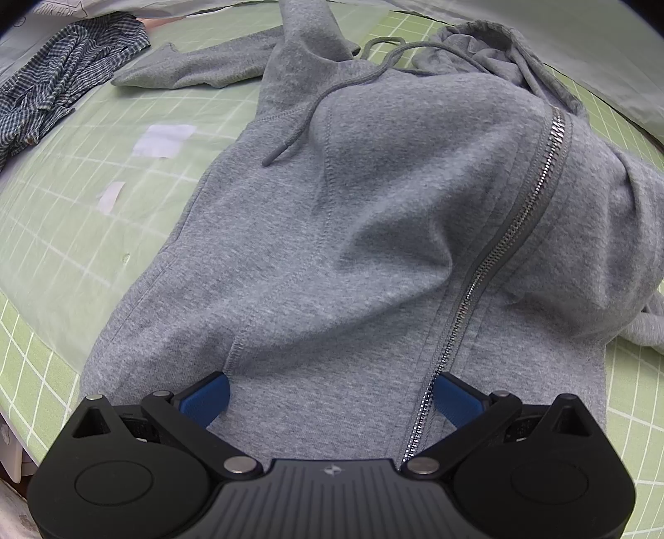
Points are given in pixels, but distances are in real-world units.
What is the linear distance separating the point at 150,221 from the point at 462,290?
0.853 feet

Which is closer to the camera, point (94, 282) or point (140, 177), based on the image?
point (94, 282)

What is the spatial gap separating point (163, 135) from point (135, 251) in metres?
0.153

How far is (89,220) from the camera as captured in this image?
9.79 inches

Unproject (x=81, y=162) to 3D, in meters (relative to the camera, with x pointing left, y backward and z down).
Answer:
(0.332, -0.280, -0.186)

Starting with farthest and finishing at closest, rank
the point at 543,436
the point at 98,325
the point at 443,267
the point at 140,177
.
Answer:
the point at 140,177
the point at 98,325
the point at 443,267
the point at 543,436

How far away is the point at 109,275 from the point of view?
22.9cm

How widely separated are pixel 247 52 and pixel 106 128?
0.741ft

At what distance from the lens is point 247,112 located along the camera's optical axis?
0.281 metres

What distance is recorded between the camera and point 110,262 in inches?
9.15

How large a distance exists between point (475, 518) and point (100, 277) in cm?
31.1

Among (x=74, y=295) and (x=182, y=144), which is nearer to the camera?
(x=74, y=295)

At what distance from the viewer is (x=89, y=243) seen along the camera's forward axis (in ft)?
0.788

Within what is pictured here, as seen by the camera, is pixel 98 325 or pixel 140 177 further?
pixel 140 177

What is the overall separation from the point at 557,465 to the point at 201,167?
1.050 feet

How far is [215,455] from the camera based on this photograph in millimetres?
63

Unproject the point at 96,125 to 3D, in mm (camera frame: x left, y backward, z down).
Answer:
(351, -303, -263)

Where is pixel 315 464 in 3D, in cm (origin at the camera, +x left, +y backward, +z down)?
(0.4, -6.2, 3.6)

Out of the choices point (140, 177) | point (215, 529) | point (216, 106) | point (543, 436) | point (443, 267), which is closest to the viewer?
point (215, 529)

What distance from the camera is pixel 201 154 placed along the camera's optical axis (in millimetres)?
264

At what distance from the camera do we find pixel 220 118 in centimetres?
28.0

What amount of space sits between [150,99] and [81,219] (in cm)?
20.0

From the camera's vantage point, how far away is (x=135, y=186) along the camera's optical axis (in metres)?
0.257
